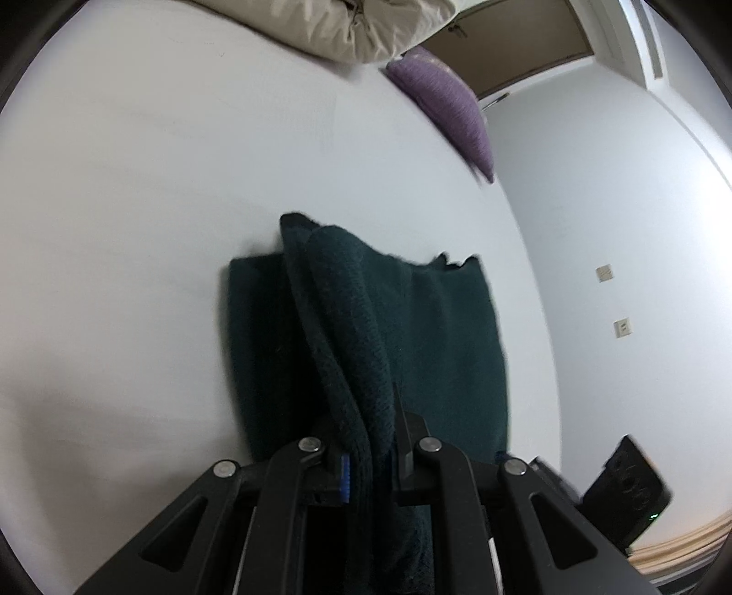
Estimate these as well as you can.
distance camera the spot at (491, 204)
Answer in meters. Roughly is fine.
0.74 meters
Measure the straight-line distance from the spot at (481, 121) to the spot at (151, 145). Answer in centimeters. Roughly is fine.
82 centimeters
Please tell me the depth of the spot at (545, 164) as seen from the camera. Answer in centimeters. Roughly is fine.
152 centimeters
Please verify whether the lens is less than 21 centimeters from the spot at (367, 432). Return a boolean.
True
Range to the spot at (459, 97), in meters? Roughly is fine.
0.54 meters
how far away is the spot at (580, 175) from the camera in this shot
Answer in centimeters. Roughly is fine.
132 centimeters
